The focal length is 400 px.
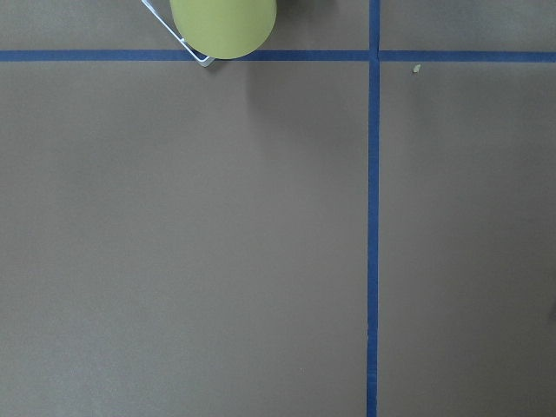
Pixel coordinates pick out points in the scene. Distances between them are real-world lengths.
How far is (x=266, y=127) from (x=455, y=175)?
0.602 feet

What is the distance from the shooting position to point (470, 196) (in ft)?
1.252

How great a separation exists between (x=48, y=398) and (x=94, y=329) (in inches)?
3.21

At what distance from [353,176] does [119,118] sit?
0.735ft

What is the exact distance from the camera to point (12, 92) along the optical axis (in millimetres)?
372

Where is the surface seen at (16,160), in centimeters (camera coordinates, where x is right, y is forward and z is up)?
(-24.3, 37.5, 4.7)

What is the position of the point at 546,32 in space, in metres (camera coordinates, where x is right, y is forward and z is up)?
(0.251, 0.376, 0.167)

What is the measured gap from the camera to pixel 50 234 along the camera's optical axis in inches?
14.90

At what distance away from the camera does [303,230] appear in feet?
1.251

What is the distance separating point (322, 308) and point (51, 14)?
37.2 centimetres

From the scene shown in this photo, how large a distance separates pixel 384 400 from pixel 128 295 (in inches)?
10.45

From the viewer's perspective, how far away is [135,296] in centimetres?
38.2

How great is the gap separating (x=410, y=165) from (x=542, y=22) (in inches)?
7.17

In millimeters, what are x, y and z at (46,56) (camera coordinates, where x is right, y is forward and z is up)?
(-214, 371, 143)

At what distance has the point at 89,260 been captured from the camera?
0.380 meters

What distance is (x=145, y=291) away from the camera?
0.382m

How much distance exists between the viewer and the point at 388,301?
1.264 feet

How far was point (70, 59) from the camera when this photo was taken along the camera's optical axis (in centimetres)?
37.1
